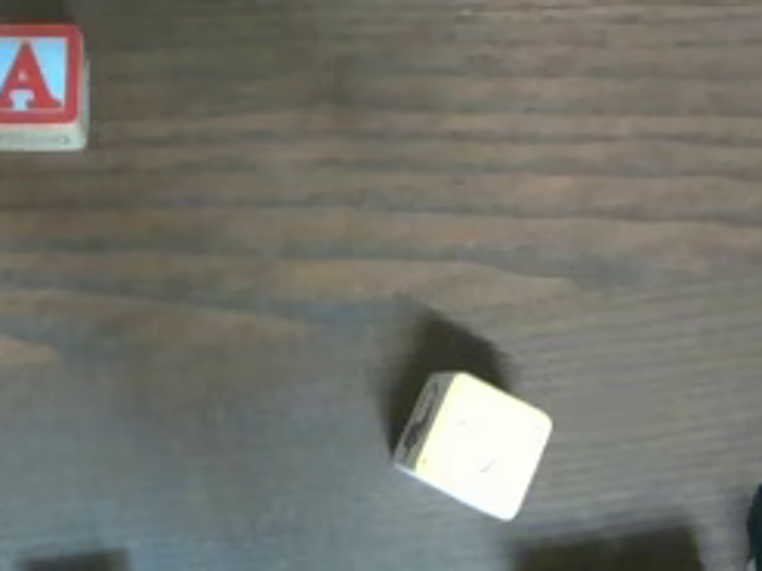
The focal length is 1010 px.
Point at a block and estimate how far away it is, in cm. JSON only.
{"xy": [479, 430], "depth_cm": 27.3}
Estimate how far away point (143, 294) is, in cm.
30.4
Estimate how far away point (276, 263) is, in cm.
30.9
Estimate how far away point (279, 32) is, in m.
0.33
